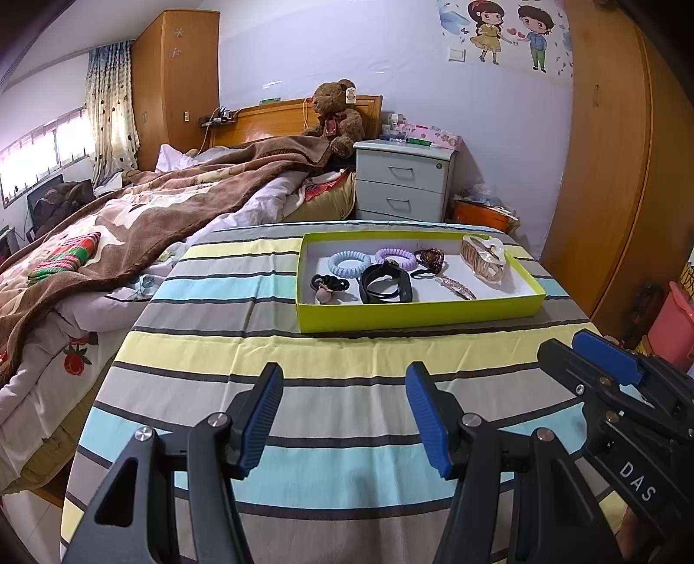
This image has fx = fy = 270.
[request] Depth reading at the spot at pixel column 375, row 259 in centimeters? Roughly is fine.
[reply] 35 cm.
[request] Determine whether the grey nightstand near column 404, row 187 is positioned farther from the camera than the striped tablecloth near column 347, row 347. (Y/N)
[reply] Y.
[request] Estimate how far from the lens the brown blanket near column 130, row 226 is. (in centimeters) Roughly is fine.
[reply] 63 cm.
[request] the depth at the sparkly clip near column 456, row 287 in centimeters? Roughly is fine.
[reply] 30 cm.
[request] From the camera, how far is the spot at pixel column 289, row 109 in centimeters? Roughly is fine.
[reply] 140 cm.
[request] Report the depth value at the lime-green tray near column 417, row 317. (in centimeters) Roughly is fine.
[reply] 24 cm.
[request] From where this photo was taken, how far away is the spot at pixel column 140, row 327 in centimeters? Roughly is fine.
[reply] 24 cm.
